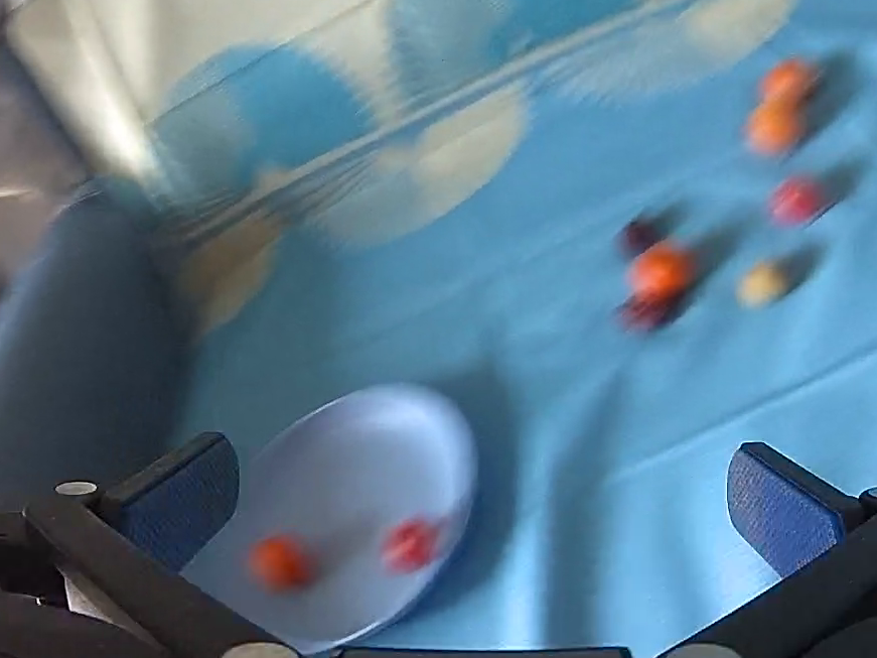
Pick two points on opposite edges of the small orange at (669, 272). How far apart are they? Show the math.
True size ≈ 4.1 cm
Edge pixels: (629, 272), (695, 272)
Size in pixels = 695 - 629 = 66 px
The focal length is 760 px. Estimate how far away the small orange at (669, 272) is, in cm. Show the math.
Distance = focal length × true size / size in pixels = 760 × 4.1 / 66 = 47.2 cm
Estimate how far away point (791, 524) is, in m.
0.101
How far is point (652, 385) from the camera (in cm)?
42.5
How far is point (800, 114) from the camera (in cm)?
49.0
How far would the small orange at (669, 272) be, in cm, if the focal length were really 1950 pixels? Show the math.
Distance = focal length × true size / size in pixels = 1950 × 4.1 / 66 = 121.1 cm
